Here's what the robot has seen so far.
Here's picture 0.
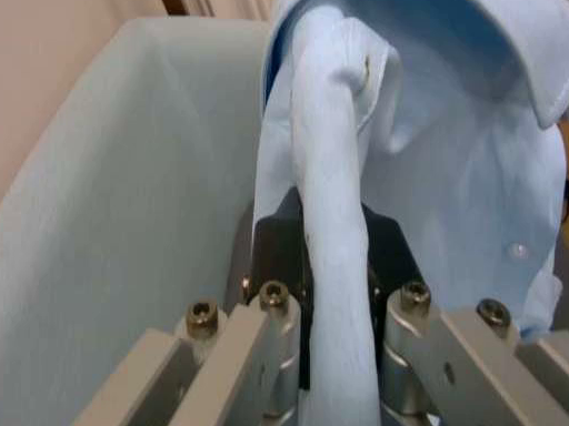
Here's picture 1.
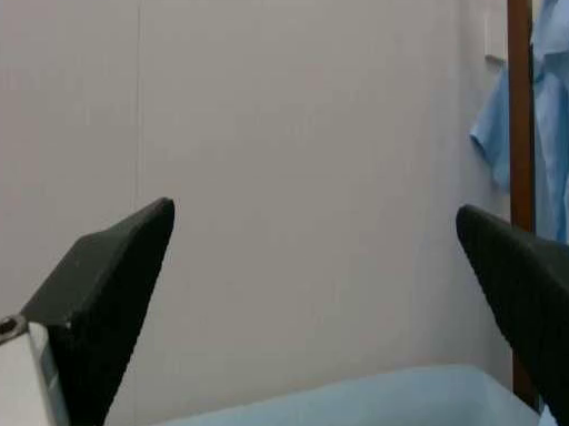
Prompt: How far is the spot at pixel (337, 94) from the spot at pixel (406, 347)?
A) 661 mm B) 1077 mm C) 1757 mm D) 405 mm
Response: D

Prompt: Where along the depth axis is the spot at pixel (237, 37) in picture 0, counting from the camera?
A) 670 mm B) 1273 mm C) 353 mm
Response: A

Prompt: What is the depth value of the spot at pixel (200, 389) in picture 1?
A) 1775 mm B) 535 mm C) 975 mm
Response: B

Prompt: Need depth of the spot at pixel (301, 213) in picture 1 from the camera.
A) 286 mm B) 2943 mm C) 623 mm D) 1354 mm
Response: C

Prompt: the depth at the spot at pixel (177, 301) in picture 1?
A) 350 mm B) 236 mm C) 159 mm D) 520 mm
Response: D

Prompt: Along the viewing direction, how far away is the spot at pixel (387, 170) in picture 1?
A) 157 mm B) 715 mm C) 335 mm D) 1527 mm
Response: B

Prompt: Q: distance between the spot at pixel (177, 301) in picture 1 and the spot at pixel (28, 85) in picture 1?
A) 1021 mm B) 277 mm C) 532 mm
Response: B

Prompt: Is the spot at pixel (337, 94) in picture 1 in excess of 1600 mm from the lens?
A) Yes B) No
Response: B

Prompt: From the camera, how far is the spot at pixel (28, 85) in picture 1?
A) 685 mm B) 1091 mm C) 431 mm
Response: C

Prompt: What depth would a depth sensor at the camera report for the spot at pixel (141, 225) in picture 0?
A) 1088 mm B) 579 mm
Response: B

